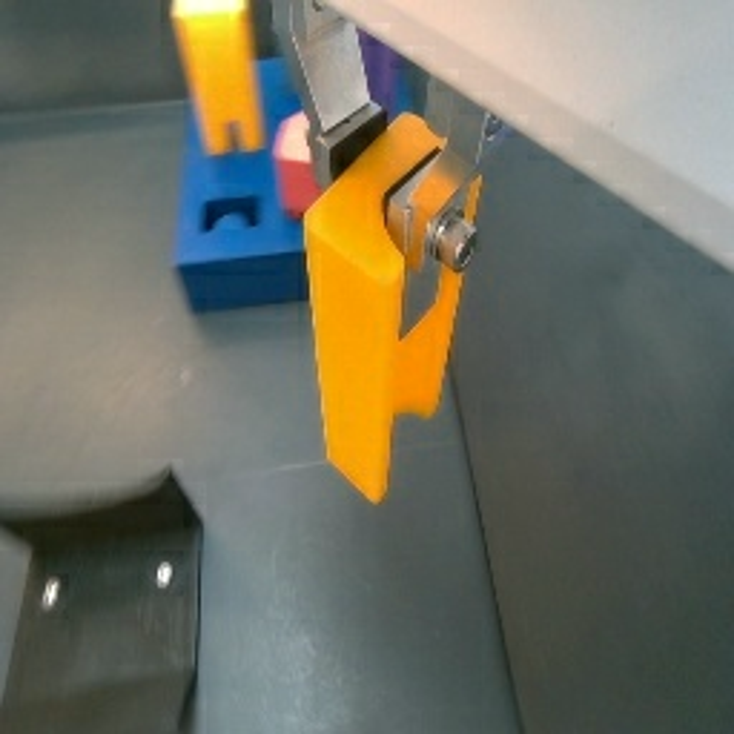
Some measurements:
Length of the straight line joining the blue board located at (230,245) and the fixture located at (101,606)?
228 millimetres
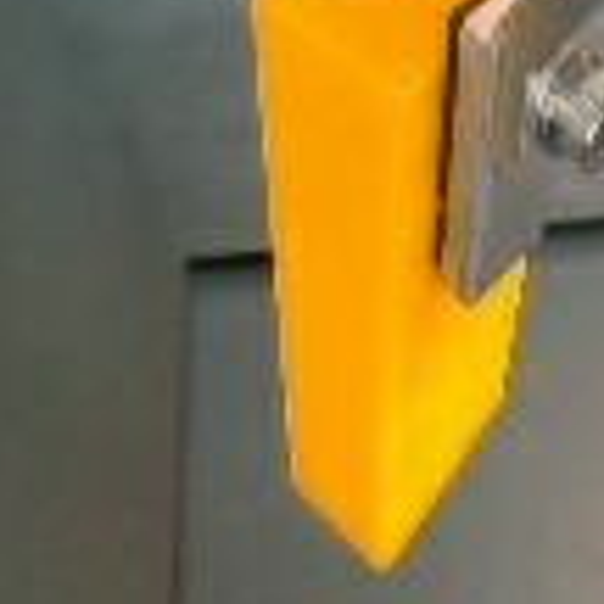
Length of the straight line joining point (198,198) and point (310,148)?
306 millimetres
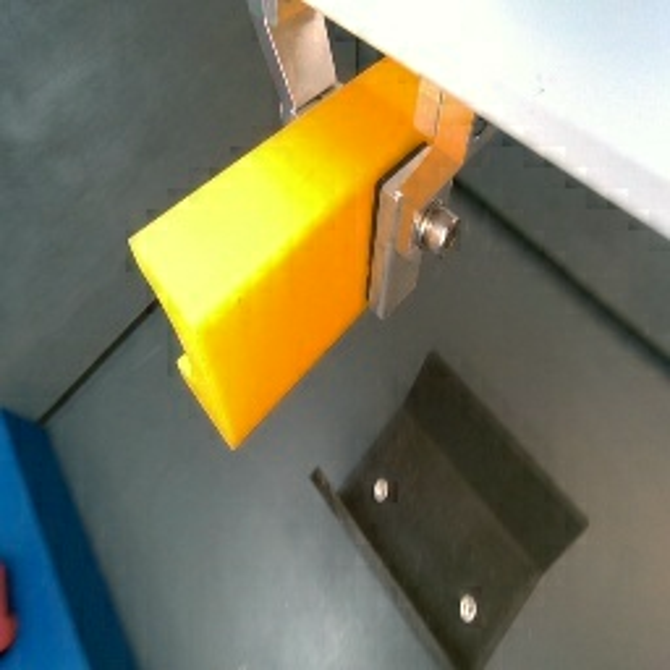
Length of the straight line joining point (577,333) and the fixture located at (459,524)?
145 millimetres
